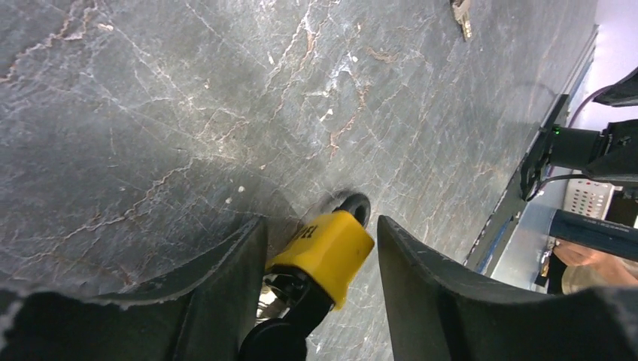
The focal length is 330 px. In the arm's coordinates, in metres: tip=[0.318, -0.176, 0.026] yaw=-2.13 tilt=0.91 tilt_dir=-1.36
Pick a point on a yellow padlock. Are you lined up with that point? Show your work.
Yellow padlock: at (331, 248)
Where the gripper would land, going straight down: (319, 222)
Gap right in the image ≈ -0.008 m (as if seen from straight overhead; perspective puts the point's pixel right of the landing spot)
Gap up in the image ≈ -0.004 m
Image right, in the arm's axes = (cos(yaw), sin(yaw)) = (cos(-2.13), sin(-2.13)) = (-0.531, -0.848)
Image up, in the arm's axes = (-sin(yaw), cos(yaw)) = (0.848, -0.531)
Move = gap right · image right + gap up · image up = -0.008 · (-0.531, -0.848) + (-0.004) · (0.848, -0.531) = (0.001, 0.009) m
Target = tip + move = (0.318, -0.176) + (0.001, 0.009) = (0.319, -0.167) m
Distance to move = √(0.001² + 0.009²) = 0.009 m
Lined up (within 0.02 m)? 0.009 < 0.02, so yes
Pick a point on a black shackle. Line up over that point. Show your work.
Black shackle: at (356, 204)
Where the gripper would land, going straight down: (319, 222)
Gap right in the image ≈ 0.039 m
Gap up in the image ≈ -0.006 m (as if seen from straight overhead; perspective puts the point's pixel above the landing spot)
Image right, in the arm's axes = (cos(yaw), sin(yaw)) = (cos(-2.13), sin(-2.13)) = (-0.531, -0.848)
Image up, in the arm's axes = (-sin(yaw), cos(yaw)) = (0.848, -0.531)
Move = gap right · image right + gap up · image up = 0.039 · (-0.531, -0.848) + (-0.006) · (0.848, -0.531) = (-0.026, -0.030) m
Target = tip + move = (0.318, -0.176) + (-0.026, -0.030) = (0.292, -0.206) m
Distance to move = √((-0.026)² + (-0.030)²) = 0.040 m
Lined up already (within 0.02 m)? 0.040 ≥ 0.02, so no
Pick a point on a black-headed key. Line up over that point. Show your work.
Black-headed key: at (282, 338)
Where the gripper would land, going straight down: (319, 222)
Gap right in the image ≈ -0.040 m
Gap up in the image ≈ -0.024 m
Image right, in the arm's axes = (cos(yaw), sin(yaw)) = (cos(-2.13), sin(-2.13)) = (-0.531, -0.848)
Image up, in the arm's axes = (-sin(yaw), cos(yaw)) = (0.848, -0.531)
Move = gap right · image right + gap up · image up = -0.040 · (-0.531, -0.848) + (-0.024) · (0.848, -0.531) = (0.001, 0.047) m
Target = tip + move = (0.318, -0.176) + (0.001, 0.047) = (0.319, -0.129) m
Distance to move = √(0.001² + 0.047²) = 0.047 m
Lined up already (within 0.02 m)? 0.047 ≥ 0.02, so no
